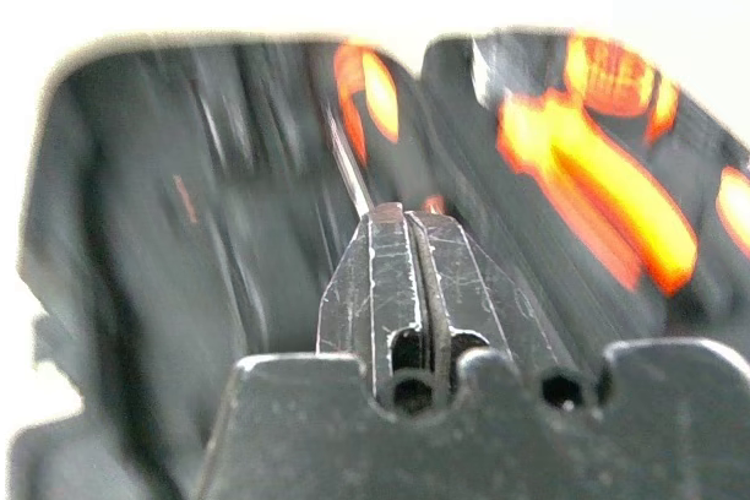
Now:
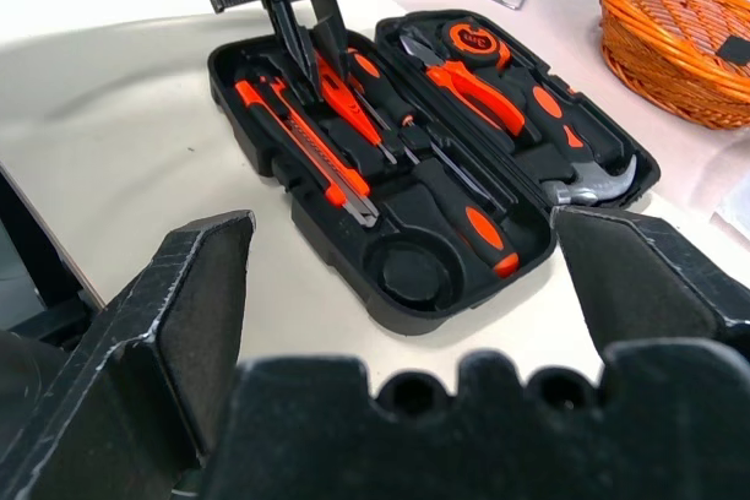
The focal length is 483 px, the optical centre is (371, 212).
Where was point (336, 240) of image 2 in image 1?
out of view
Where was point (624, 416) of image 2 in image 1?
on the gripper
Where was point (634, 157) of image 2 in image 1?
out of view
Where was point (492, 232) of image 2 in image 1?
out of view
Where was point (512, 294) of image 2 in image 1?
out of view
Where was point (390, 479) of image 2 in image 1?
on the gripper
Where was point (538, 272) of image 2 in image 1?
out of view
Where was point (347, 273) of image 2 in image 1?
out of view
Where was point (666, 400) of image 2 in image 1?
on the gripper
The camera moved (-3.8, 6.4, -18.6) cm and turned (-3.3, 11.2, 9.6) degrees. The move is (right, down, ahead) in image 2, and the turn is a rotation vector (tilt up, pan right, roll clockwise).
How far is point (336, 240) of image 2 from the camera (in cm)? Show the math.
Same point in image 1: out of view, so can't triangulate
Depth ≈ 26.7 cm
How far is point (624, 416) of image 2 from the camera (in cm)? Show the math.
Same point in image 1: it moves with the camera, so can't triangulate
Depth ≈ 4.5 cm
